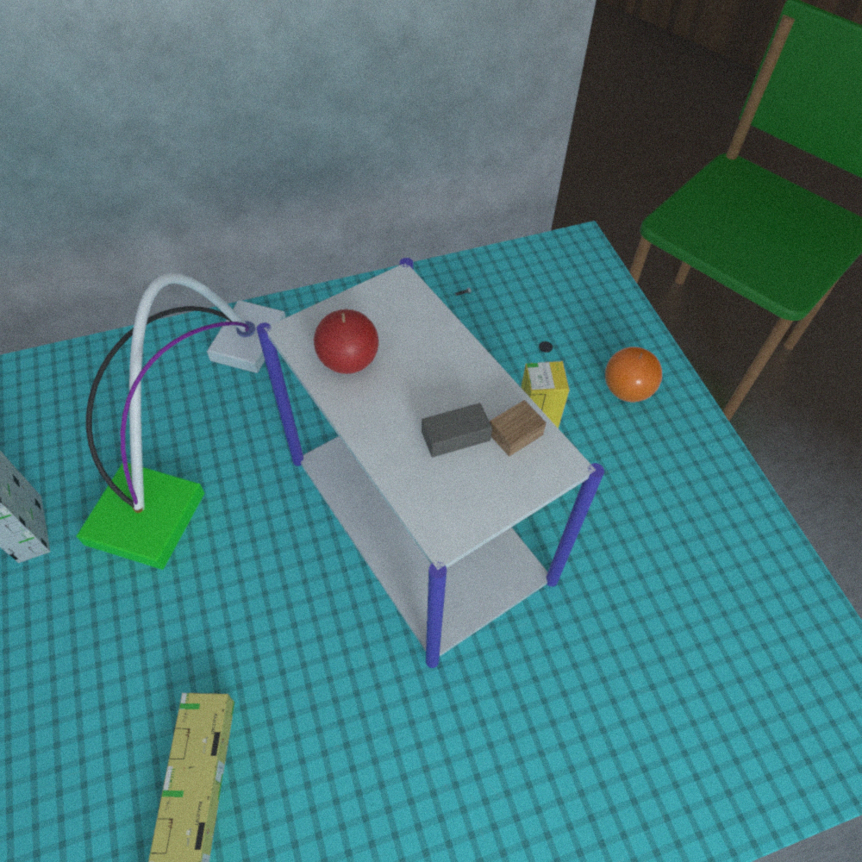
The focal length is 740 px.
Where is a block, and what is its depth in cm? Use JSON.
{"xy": [456, 429], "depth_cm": 67.7}
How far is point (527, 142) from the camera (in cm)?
128.9
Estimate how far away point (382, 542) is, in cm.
92.6
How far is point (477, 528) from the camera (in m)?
0.648
